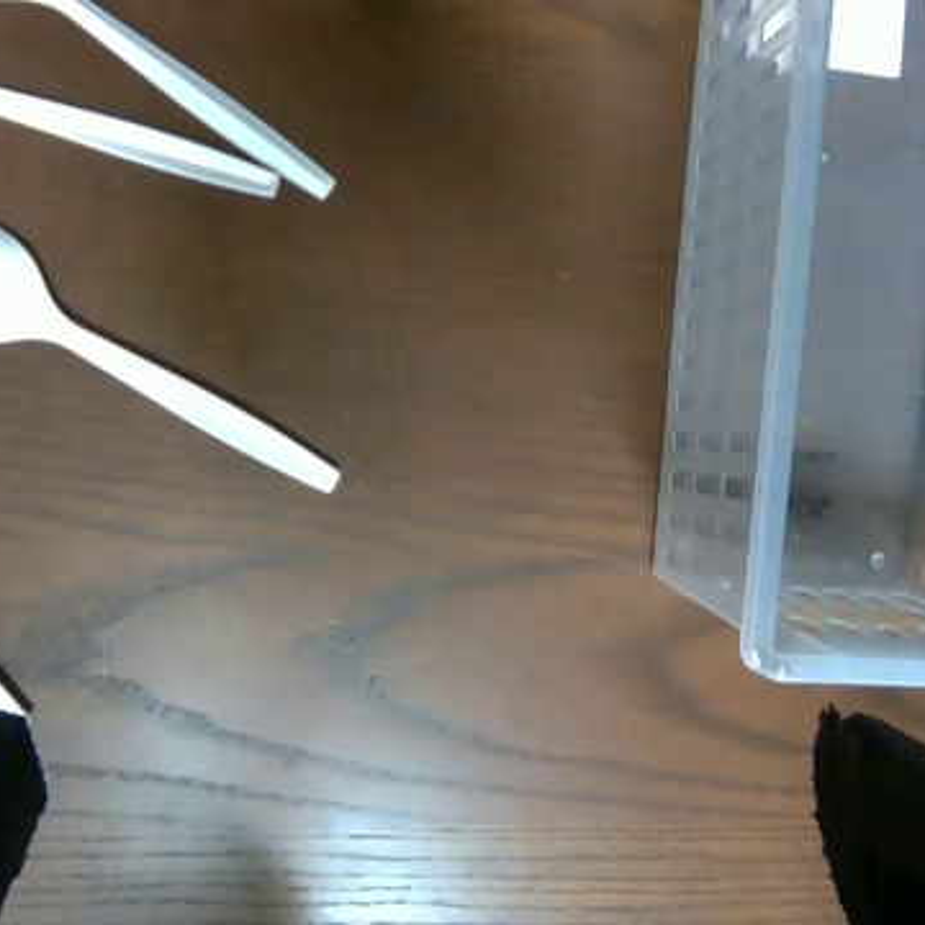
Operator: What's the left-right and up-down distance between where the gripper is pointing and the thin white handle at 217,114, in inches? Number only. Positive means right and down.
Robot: -2.5, -2.2
